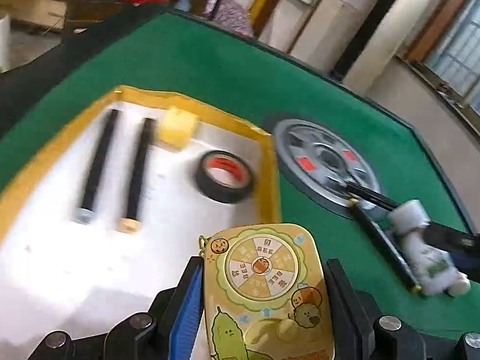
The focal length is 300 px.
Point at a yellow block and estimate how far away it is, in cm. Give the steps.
Pixel: (177, 129)
Edge pixels: (167, 147), (184, 110)
Span in the image = √((184 - 167)² + (147 - 110)²) = 41 px
True span ≈ 4.2 cm
Depth = focal length · true span / span in the image = 300 · 4.2 / 41 = 30.7 cm
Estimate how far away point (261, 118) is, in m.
0.448
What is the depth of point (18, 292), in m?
0.134
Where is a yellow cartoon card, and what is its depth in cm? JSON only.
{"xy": [269, 301], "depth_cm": 10.3}
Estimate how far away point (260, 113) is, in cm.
46.1
